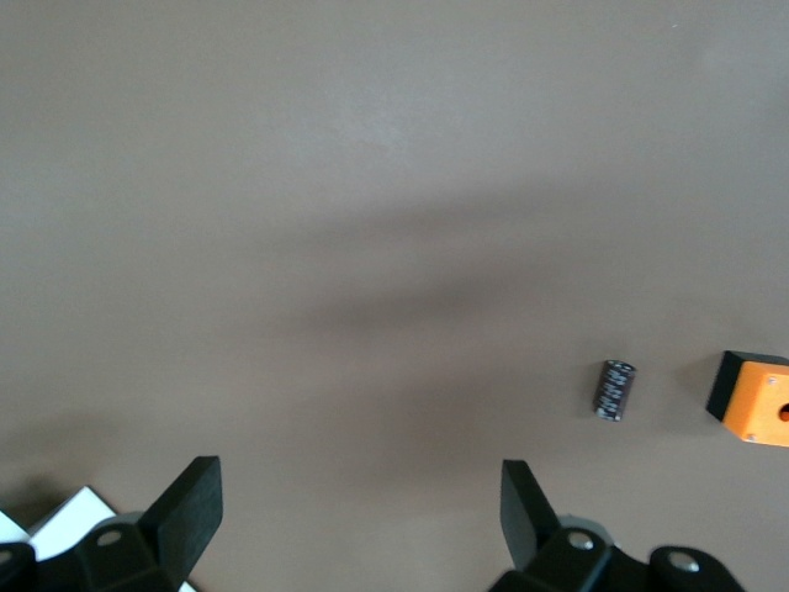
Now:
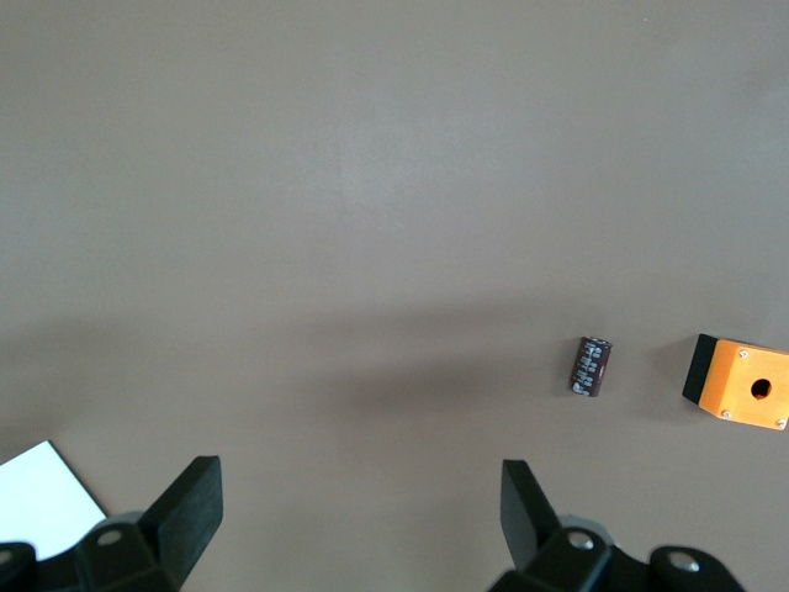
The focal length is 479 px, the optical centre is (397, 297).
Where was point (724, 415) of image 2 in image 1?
[750, 438]
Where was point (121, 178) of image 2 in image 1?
[124, 233]
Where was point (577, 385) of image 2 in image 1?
[601, 410]
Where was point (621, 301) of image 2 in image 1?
[645, 324]
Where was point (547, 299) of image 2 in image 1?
[570, 327]
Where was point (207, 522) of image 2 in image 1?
on the gripper
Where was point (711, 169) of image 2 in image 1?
[742, 185]
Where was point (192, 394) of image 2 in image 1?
[221, 436]
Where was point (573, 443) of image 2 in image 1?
[597, 460]
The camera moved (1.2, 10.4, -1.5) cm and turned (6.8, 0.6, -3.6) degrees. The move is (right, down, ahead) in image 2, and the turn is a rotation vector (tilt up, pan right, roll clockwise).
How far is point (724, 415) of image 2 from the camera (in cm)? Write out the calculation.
Match in image 1: (750, 438)
Lens distortion: small
Without the rotation = (750, 438) rotated by (-6.8, -0.6, 3.6) degrees = (747, 524)
Parallax in y = 524 - 415 = 109 px
Pixels from centre = 524 - 297 = 227 px
Depth = (focal length · move down - pixels from centre · move ahead) / parallax = (479 · 10.4 - 227 · (-1.5)) / 109 = (4981.6 - (-340.5)) / 109 = 5322.1 / 109 = 48.8 cm
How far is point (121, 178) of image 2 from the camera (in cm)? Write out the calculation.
Match in image 1: (124, 233)
Lens distortion: small
Without the rotation = (124, 233) rotated by (-6.8, -0.6, 3.6) degrees = (123, 273)
Parallax in y = 273 - 178 = 95 px
Pixels from centre = 273 - 297 = -24 px
Depth = (focal length · move down - pixels from centre · move ahead) / parallax = (479 · 10.4 - (-24) · (-1.5)) / 95 = (4981.6 - 36) / 95 = 4945.6 / 95 = 52.1 cm
